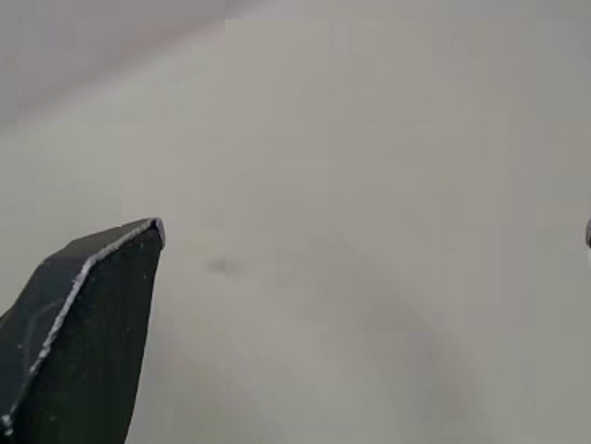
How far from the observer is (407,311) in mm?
167

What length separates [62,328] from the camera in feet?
0.22

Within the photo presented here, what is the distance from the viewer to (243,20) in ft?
0.80

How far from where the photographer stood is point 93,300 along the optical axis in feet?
0.24

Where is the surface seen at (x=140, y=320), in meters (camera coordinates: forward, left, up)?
(0.091, 0.022, -0.014)

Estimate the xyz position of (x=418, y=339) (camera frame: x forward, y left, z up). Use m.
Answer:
(0.161, -0.031, -0.030)

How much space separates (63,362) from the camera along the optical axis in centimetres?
6.7

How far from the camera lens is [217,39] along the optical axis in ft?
0.78

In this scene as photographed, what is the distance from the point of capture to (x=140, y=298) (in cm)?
9.1

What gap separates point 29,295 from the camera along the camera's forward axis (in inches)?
2.81

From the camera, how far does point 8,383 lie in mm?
62
